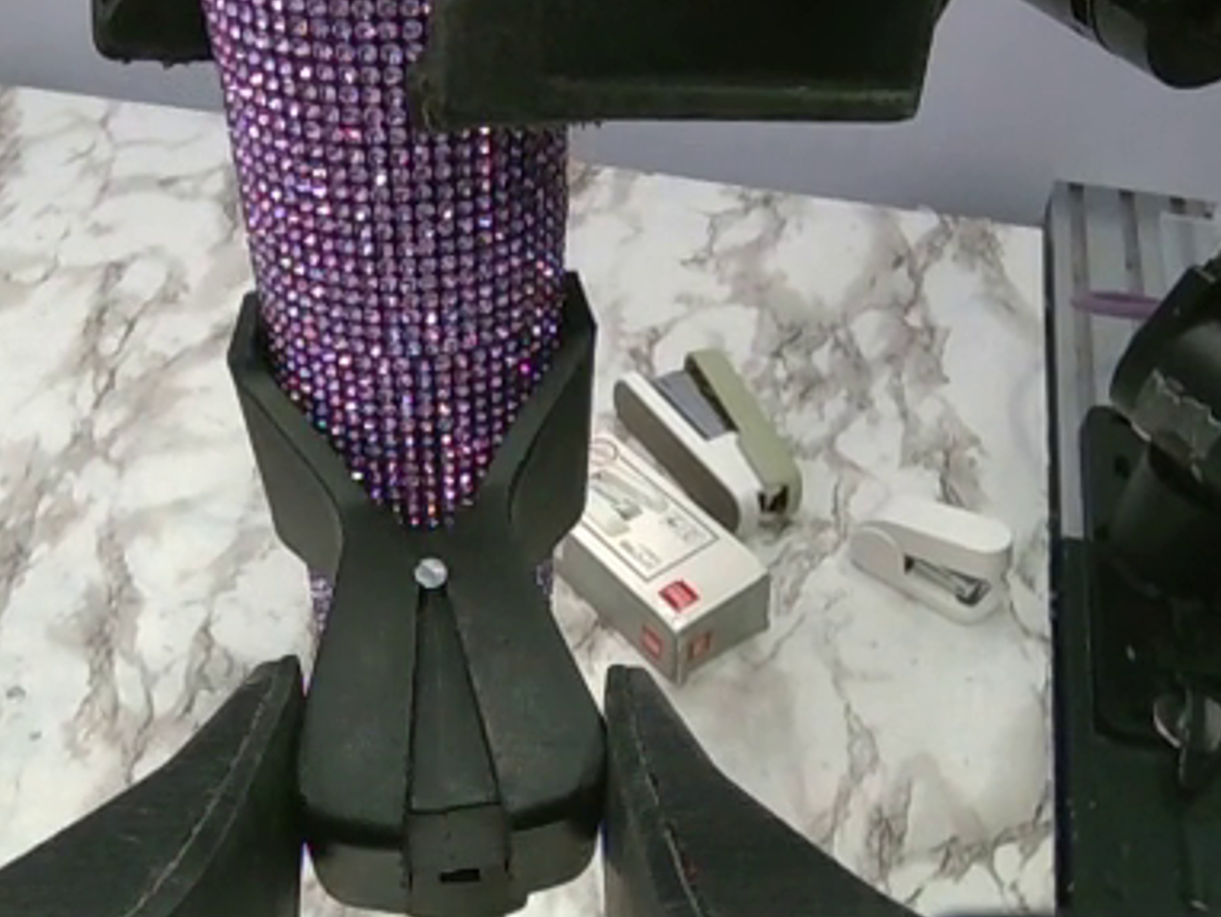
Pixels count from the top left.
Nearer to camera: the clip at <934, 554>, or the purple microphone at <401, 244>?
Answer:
purple microphone
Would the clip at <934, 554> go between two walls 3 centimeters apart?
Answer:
no
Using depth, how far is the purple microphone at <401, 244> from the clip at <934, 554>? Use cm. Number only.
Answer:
43.7
